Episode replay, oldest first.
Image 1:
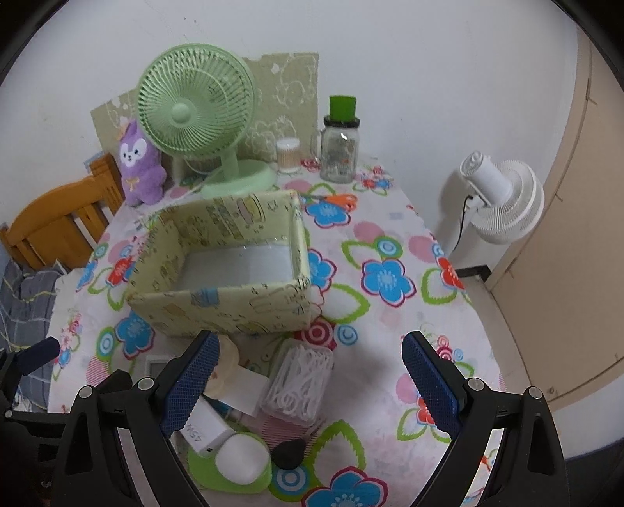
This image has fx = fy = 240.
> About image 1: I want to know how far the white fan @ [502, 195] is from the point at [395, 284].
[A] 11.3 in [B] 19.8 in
B
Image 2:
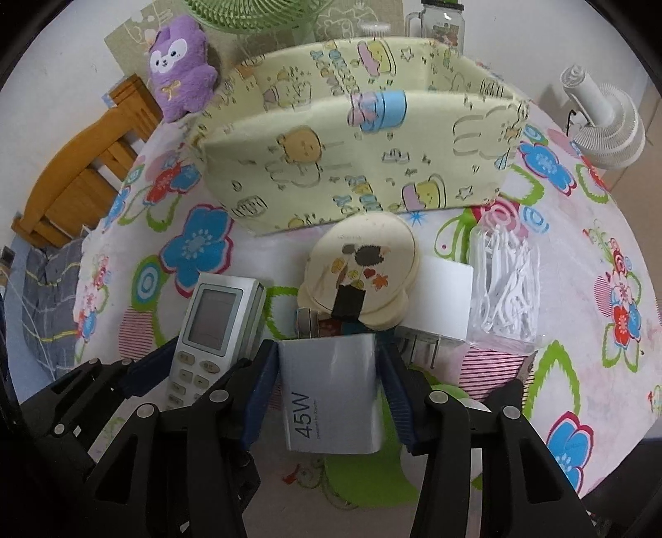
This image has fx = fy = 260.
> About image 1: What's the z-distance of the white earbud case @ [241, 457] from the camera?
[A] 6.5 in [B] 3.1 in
A
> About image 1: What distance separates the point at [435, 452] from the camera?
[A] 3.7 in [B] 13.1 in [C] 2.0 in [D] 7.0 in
D
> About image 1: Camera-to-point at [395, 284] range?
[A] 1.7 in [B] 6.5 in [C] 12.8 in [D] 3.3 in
C
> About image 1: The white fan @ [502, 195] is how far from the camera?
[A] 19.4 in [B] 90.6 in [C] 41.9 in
A
